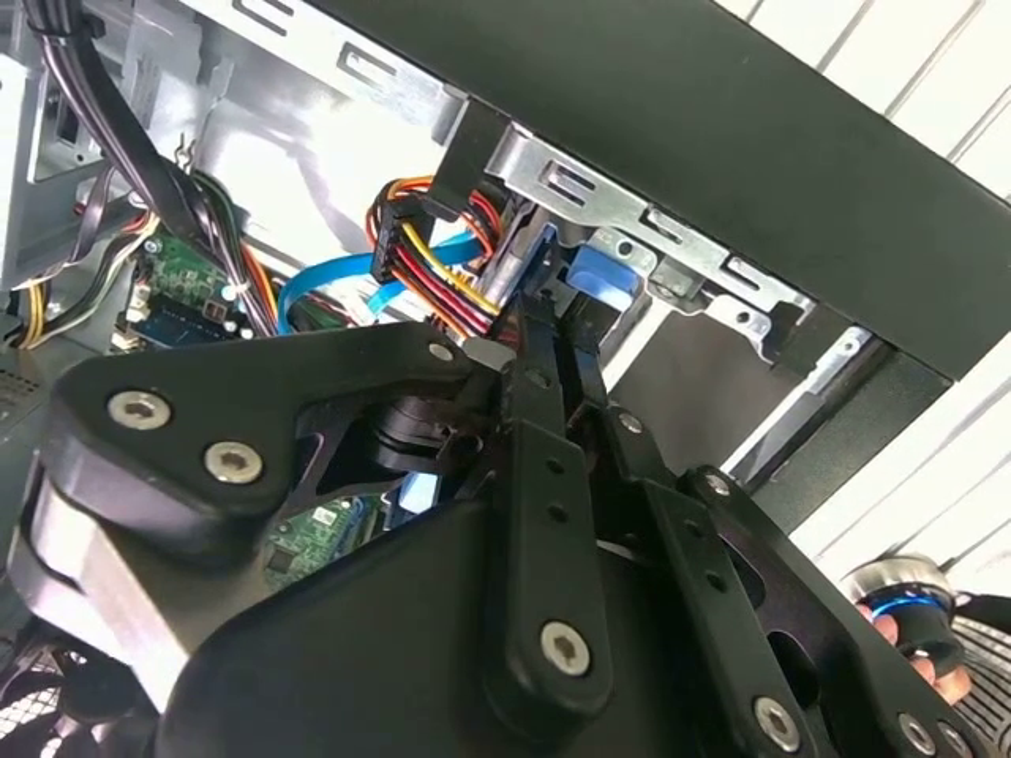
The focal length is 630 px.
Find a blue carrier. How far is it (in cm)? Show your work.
Position in the image: (593, 285)
Endpoints: (572, 262), (636, 296)
Size in the image = √((636 - 572)² + (296 - 262)²) = 72 px
True size ≈ 1.8 cm
Depth = focal length · true size / size in the image = 630 · 1.8 / 72 = 15.8 cm
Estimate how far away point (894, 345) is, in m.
0.142
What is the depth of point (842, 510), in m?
0.391
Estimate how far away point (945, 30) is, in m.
0.265
